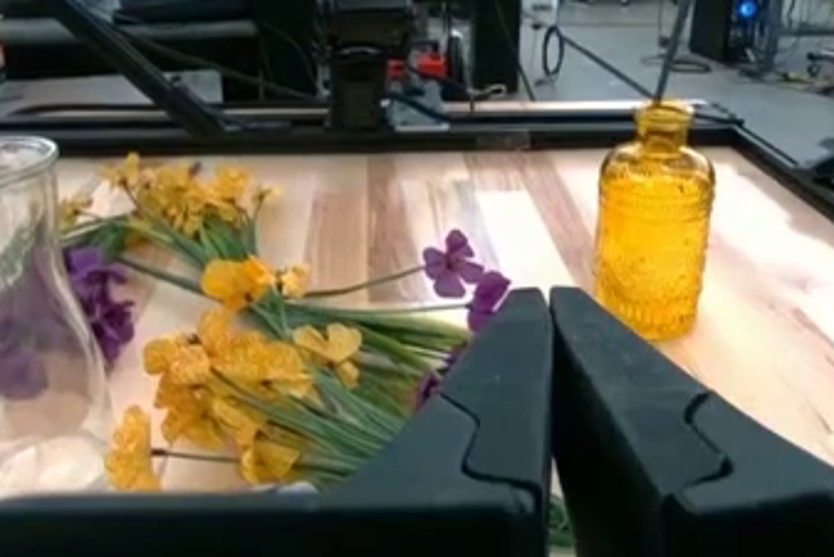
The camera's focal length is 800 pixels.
<question>How far are the pincers' tips from the yellow vase?
a: 0.163 meters b: 0.351 meters</question>
<answer>b: 0.351 meters</answer>
